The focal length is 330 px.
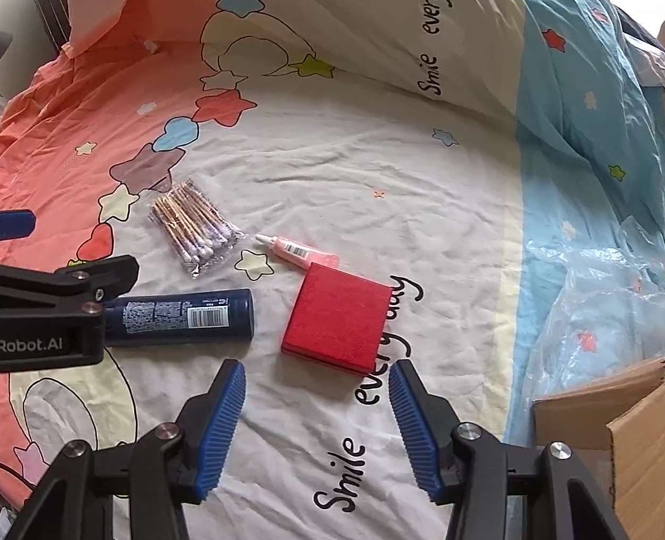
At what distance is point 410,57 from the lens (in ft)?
1.147

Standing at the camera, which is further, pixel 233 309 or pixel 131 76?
pixel 131 76

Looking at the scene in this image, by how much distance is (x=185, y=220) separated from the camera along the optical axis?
28.3 centimetres

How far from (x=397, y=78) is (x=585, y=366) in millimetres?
426

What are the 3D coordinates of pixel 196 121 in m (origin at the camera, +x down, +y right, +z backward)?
(-0.188, -0.167, -0.354)

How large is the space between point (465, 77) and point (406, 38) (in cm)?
9.0

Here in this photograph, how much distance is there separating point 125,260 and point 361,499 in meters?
0.235

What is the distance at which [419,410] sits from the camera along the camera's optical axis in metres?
0.091

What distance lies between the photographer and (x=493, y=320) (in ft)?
0.931

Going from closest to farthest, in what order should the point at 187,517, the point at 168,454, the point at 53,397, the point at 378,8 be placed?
the point at 168,454
the point at 187,517
the point at 53,397
the point at 378,8

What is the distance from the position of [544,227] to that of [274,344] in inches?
13.23

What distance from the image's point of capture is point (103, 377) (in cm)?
22.7

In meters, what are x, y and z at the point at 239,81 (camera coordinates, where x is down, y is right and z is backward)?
(-0.268, -0.128, -0.395)

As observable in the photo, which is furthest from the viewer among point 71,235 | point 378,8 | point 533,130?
point 533,130

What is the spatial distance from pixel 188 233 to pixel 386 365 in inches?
8.21

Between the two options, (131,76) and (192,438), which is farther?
(131,76)

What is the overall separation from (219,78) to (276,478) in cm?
49.2

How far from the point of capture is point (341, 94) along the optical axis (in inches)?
15.46

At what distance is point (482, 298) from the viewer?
0.959ft

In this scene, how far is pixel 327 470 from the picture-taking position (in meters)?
0.220

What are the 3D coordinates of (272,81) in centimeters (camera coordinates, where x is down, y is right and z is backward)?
(-26.5, -8.0, -39.9)

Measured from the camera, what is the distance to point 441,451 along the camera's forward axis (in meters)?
0.073

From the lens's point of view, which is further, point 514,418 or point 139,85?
point 139,85
